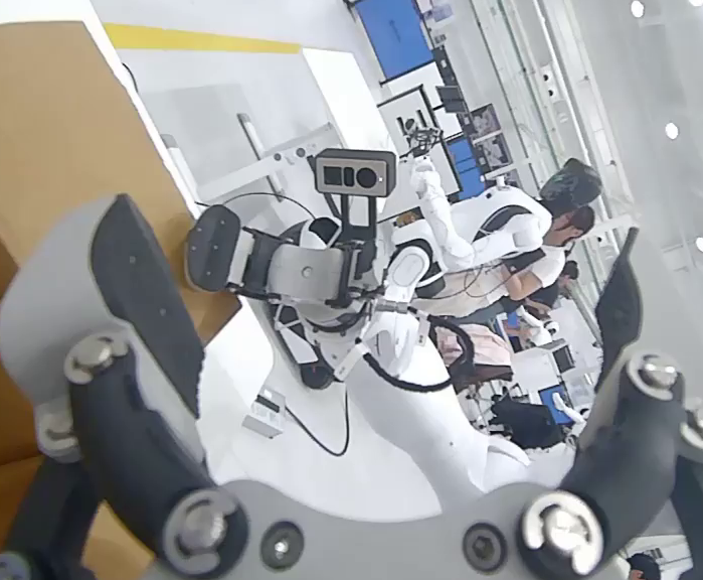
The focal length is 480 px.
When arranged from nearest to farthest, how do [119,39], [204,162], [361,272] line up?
[361,272]
[119,39]
[204,162]

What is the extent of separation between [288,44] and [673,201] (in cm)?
568.1

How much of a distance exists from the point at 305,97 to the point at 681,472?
3.77 meters

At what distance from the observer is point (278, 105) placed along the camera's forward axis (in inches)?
116.42

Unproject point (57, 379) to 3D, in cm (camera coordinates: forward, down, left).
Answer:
(8.8, 1.5, 5.1)

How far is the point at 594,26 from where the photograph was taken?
546.1 cm

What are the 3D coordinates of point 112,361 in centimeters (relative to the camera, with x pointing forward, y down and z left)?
(8.4, 1.2, 3.9)

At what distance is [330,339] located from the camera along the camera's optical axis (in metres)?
0.45

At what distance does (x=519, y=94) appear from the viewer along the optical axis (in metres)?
6.27

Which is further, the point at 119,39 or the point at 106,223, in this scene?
the point at 119,39

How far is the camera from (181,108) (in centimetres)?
197.8

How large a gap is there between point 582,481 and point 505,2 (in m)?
7.21

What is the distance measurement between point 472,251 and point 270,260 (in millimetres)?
1503

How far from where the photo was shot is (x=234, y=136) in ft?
7.67

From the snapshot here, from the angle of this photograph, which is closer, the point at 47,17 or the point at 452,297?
the point at 47,17

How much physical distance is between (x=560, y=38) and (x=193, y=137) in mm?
5696

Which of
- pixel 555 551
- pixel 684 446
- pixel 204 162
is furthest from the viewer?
pixel 204 162

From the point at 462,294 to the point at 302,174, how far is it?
4.231 feet

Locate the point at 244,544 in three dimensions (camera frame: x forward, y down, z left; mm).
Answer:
(66, 31, 13)

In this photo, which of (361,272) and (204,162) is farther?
(204,162)

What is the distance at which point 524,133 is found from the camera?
643.6 cm

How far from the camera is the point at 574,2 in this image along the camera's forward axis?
5424 millimetres

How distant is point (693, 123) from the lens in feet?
17.63
